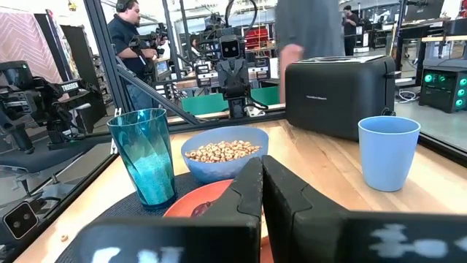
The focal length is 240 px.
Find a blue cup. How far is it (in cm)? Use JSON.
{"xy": [381, 149], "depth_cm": 33.7}
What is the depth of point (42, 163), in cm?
166.5
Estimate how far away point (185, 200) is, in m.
0.365
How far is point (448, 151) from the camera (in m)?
0.429
